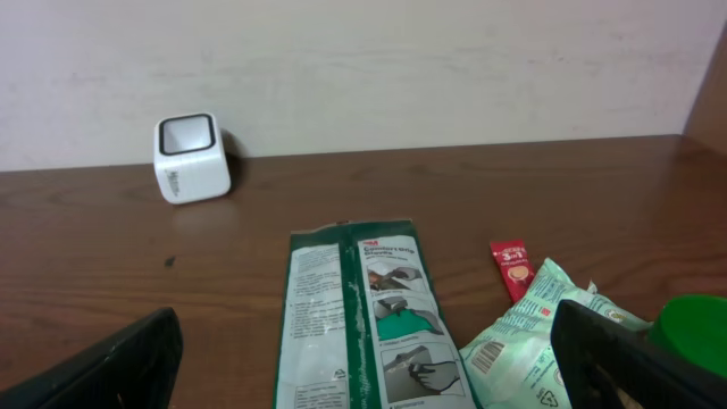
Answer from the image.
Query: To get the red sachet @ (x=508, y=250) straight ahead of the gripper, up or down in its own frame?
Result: Down.
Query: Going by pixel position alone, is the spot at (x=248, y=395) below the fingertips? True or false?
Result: True.
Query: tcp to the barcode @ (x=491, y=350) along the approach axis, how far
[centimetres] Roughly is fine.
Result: 12 cm.
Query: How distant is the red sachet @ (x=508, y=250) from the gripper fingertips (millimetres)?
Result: 305 mm.
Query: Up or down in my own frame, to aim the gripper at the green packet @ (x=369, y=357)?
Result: Down.
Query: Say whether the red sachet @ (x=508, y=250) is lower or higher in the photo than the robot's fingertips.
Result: Higher.
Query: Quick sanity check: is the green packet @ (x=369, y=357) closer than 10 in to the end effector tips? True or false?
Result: True.
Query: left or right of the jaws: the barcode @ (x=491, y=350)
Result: Right.
